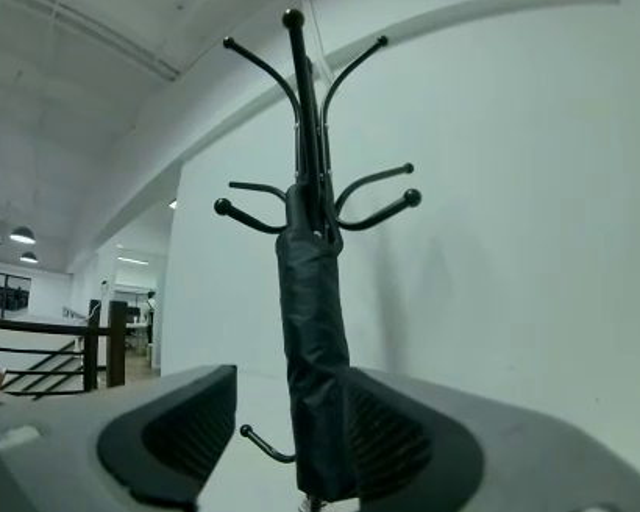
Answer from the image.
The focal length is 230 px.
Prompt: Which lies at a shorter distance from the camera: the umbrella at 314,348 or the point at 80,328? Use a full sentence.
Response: When the umbrella at 314,348 and the point at 80,328 are compared by distance to the camera, the closer is the umbrella at 314,348.

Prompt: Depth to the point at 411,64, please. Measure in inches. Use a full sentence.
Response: The point at 411,64 sits 25.9 in from the camera.

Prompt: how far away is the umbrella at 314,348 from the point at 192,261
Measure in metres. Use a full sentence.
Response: The straight-line distance between the point at 192,261 and the umbrella at 314,348 is 1.040 m.

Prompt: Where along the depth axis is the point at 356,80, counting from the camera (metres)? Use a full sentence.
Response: Measured from the camera, the point at 356,80 is 0.758 m away.

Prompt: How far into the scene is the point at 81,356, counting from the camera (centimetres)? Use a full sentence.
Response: Along the camera's viewing axis, the point at 81,356 is 147.2 cm out.

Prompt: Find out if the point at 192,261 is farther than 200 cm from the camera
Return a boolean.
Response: False

